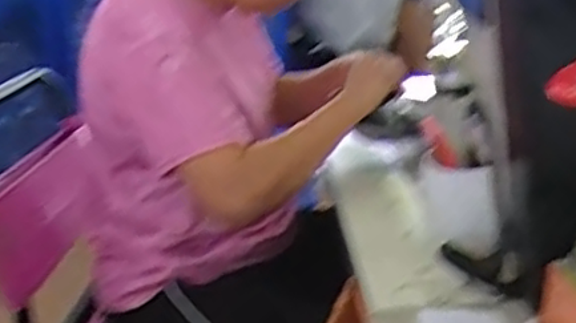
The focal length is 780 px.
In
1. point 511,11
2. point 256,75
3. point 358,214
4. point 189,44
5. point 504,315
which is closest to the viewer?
point 511,11

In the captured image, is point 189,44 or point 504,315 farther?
point 189,44

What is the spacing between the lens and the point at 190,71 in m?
0.981

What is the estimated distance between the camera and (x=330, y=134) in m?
1.016

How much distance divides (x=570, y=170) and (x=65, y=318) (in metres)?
0.770

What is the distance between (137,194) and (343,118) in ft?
1.025

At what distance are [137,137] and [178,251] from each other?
0.167 metres

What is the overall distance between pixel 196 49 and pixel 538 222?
0.457m

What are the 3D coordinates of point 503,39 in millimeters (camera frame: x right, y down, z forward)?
(203, -115, 722)

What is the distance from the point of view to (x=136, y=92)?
1.052m

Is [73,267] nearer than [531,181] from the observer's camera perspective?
No

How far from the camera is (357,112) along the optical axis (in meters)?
1.029

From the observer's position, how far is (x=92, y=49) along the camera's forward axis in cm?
112.9

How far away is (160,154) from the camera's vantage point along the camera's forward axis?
1.059 metres

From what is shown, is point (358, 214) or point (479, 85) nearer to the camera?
point (479, 85)

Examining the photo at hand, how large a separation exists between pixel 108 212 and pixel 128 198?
40mm

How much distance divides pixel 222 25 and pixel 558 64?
601 millimetres

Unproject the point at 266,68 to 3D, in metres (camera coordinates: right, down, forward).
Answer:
(-0.034, -0.152, 1.283)

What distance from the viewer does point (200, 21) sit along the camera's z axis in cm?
109.2

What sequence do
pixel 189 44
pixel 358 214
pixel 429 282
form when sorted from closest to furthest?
pixel 429 282 → pixel 189 44 → pixel 358 214

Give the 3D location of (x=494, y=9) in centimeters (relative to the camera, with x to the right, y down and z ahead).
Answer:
(19.9, -14.6, 73.8)

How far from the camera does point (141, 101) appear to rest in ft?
3.438

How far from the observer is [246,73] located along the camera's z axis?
121.0cm
